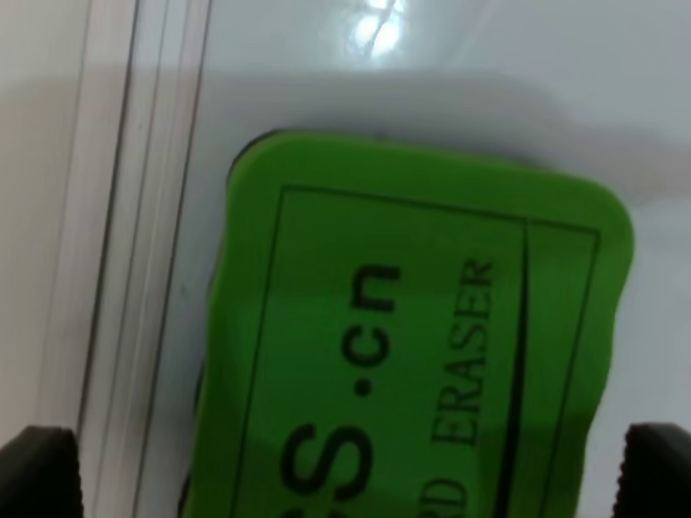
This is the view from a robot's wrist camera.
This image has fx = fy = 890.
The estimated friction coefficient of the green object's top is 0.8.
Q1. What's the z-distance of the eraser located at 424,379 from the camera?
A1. Roughly 5 inches from the viewpoint.

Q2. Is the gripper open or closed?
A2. The gripper is open, with its two dark fingertips far apart.

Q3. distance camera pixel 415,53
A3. It's roughly 5 inches from the lens.

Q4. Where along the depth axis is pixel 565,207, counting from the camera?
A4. Pixel 565,207 sits about 5 inches away.

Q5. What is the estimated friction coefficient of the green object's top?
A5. The estimated friction coefficient of its top is 0.8.

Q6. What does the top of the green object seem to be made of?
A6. It seems to be made of plastic.

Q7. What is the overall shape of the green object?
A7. A rectangle with rounded corners

